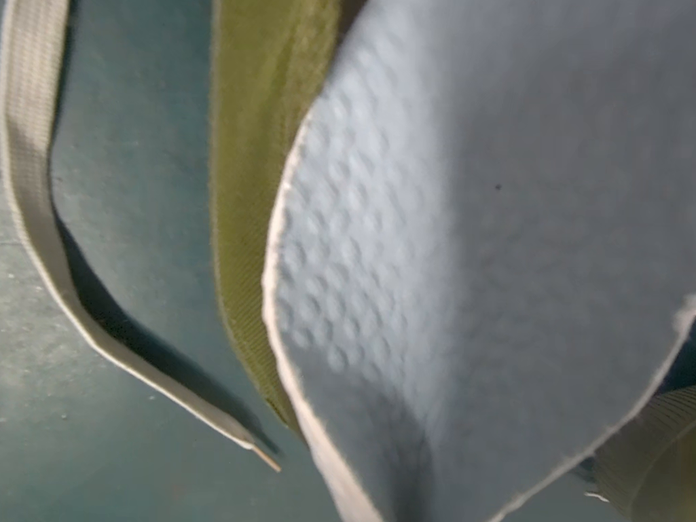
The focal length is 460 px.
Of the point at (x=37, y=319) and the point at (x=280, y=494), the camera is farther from the point at (x=280, y=494).
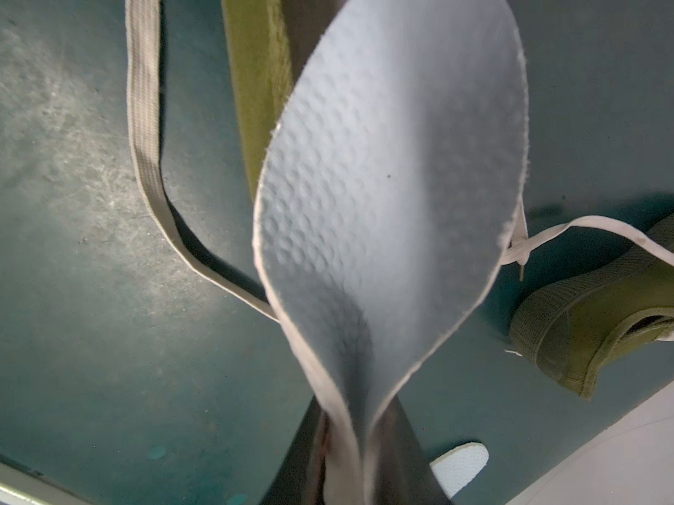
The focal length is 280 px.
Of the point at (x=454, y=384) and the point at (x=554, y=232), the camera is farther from the point at (x=454, y=384).
